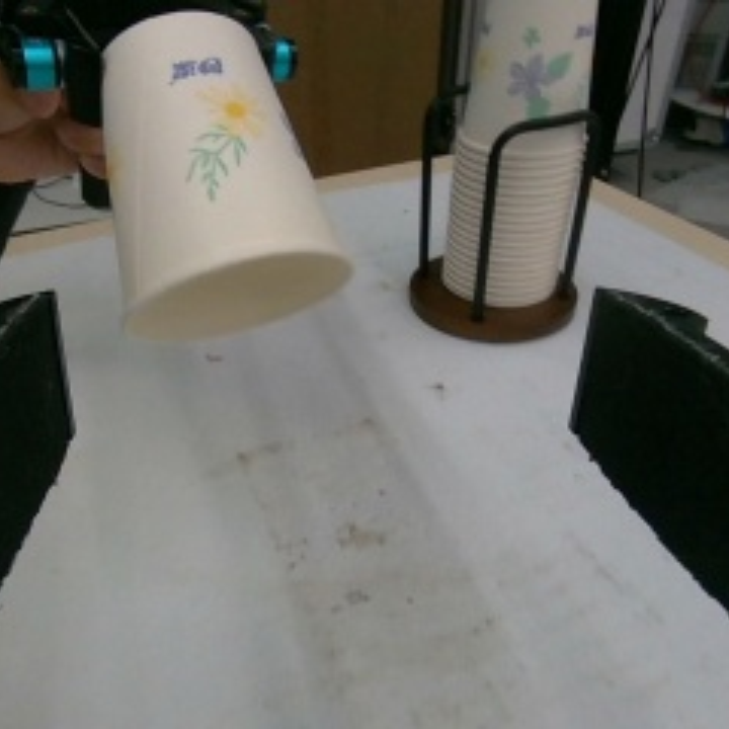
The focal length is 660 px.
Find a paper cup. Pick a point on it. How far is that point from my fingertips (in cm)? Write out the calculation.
Where the fingertips would meet: pixel (322, 402), depth ≈ 11.2 cm
Paper cup: pixel (232, 259), depth ≈ 16.1 cm
Ahead = object depth − fingertip depth = 16.1 − 11.2 = 4.9 cm
Right of the fingertips ≈ -1.8 cm
Down from the fingertips ≈ -3.2 cm
Distance = √(ahead² + right² + down²) = √(4.9² + (-1.8)² + (-3.2)²) = 6.1 cm
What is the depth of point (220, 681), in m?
0.239
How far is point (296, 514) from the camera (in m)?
0.301
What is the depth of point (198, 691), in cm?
23.7
